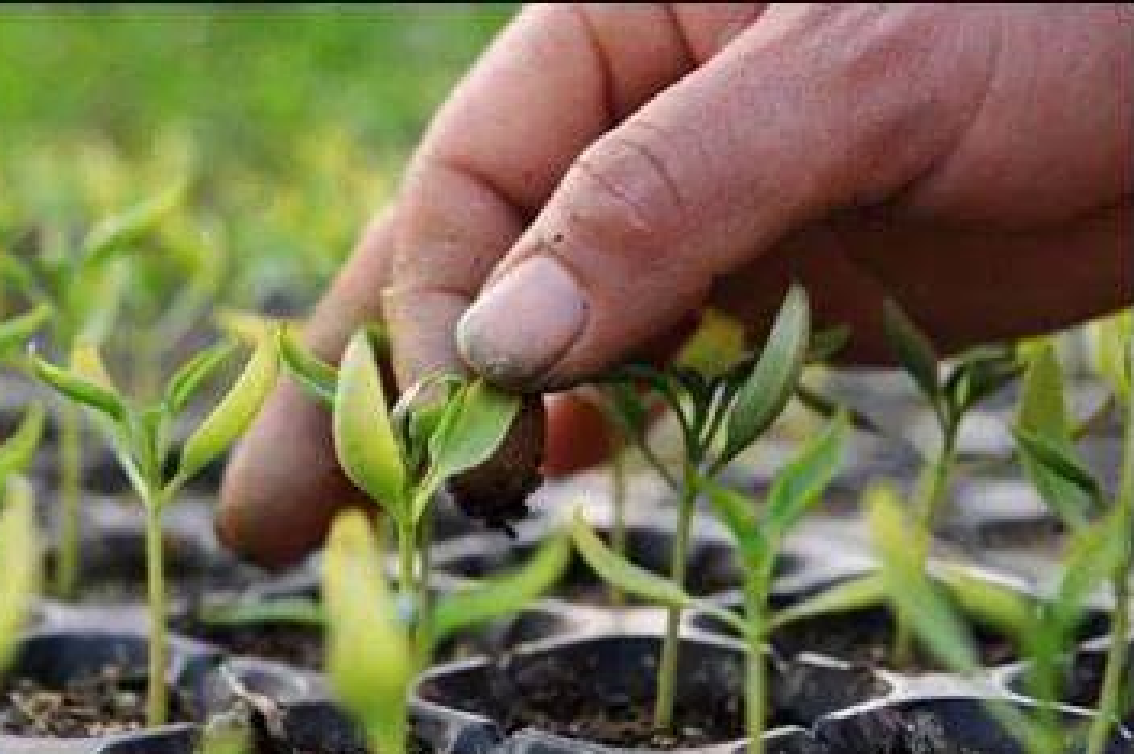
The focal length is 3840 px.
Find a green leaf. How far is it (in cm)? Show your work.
Position in the image: (365, 629)
Opposite edges: (346, 510), (381, 736)
Apparent size = √((381 - 346)² + (736 - 510)²) = 229 px
True size ≈ 2.1 cm
Depth = focal length × true size / apparent size = 3840 × 2.1 / 229 = 35.2 cm
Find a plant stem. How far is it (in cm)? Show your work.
Position in the image: (674, 613)
Opposite edges: (662, 733), (691, 472)
Apparent size = √((691 - 662)² + (733 - 472)²) = 263 px
True size ≈ 3.3 cm
Depth = focal length × true size / apparent size = 3840 × 3.3 / 263 = 48.2 cm
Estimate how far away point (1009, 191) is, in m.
0.503
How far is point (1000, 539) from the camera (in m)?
0.614
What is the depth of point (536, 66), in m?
0.518
